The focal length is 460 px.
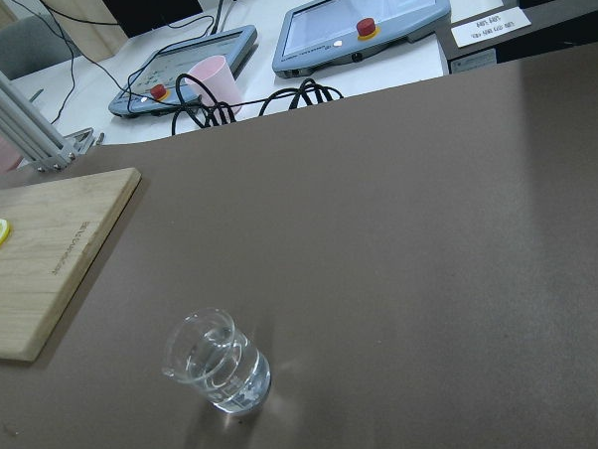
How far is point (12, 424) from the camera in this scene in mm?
383

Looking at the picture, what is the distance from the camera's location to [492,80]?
1.386 feet

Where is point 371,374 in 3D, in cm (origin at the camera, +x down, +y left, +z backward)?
(9.4, -4.5, -29.1)

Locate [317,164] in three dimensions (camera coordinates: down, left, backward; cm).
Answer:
(-5.8, -1.8, -44.3)

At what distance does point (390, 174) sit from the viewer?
1.302 ft

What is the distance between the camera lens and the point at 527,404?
24.6 cm

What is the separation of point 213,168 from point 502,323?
0.340 m

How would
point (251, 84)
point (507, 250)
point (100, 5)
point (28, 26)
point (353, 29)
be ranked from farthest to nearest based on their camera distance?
point (28, 26) → point (100, 5) → point (251, 84) → point (353, 29) → point (507, 250)

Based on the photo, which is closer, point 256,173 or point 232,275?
point 232,275

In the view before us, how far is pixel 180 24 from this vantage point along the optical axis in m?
1.204

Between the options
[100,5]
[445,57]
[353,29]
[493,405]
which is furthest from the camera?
[100,5]

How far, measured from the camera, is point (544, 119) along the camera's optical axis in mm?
369

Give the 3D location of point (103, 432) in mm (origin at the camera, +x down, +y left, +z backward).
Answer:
(155, 145, -342)

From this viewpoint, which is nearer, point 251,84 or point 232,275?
point 232,275

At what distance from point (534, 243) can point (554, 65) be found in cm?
19.6

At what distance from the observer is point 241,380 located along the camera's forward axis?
0.287m

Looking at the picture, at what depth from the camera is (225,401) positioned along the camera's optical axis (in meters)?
0.294

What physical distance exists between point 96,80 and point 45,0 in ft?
0.789

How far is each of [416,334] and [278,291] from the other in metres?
0.115

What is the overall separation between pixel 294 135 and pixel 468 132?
7.05 inches

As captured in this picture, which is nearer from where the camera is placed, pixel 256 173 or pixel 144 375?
pixel 144 375

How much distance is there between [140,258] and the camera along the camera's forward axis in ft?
1.499

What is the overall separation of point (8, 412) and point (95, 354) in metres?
0.090
